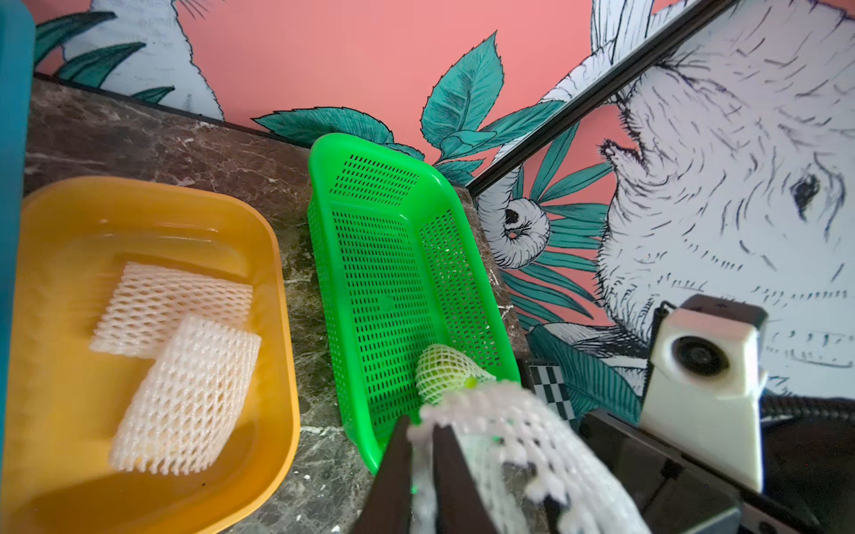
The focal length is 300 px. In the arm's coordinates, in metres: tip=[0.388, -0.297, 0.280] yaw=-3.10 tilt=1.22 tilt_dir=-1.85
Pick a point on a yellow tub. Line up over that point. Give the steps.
Yellow tub: at (93, 221)
Spot straight below the gripper: (220, 470)
Offset right in the image ≈ -0.153 m
Offset up in the image ≈ 0.153 m
Image right, in the arm's axes = (cos(yaw), sin(yaw)) = (cos(-3.10), sin(-3.10)) = (-0.999, -0.042)
Image up, in the arm's axes = (-sin(yaw), cos(yaw)) = (0.042, -0.999)
Move = offset right · image right + offset up · image up = -0.153 · (-0.999, -0.042) + 0.153 · (0.042, -0.999) = (0.159, -0.146) m
New position = tip + move = (0.388, -0.297) + (0.159, -0.146) = (0.547, -0.443) m
Distance to move = √(0.159² + (-0.146)²) = 0.216 m
Lined up before moving (within 0.02 m)? 0.216 ≥ 0.02, so no
